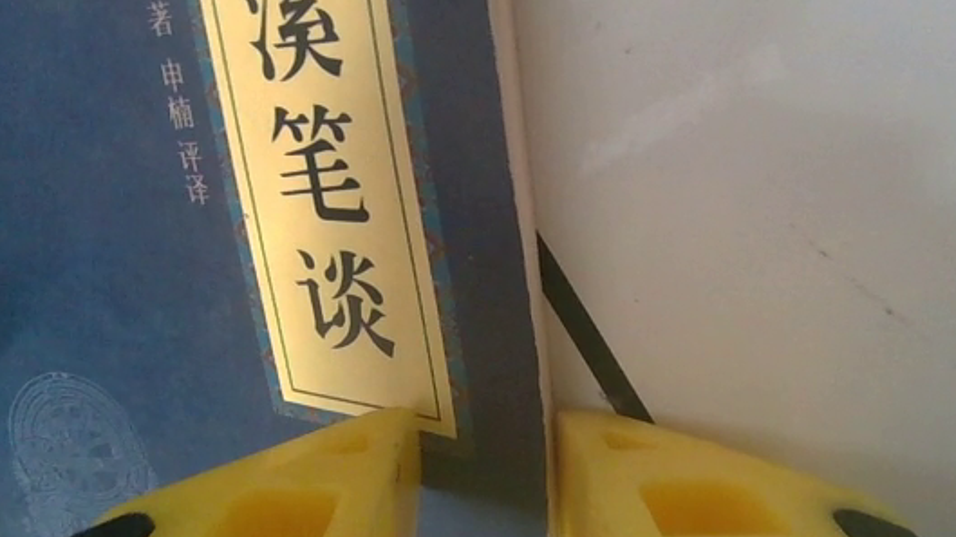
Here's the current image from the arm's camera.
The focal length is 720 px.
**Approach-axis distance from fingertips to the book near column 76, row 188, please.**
2.8 centimeters

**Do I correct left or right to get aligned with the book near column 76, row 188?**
left

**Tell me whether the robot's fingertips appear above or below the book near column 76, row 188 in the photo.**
below

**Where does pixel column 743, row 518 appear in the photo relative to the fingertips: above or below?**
below

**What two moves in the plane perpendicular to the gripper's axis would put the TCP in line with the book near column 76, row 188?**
left by 6.3 centimeters, up by 2.2 centimeters

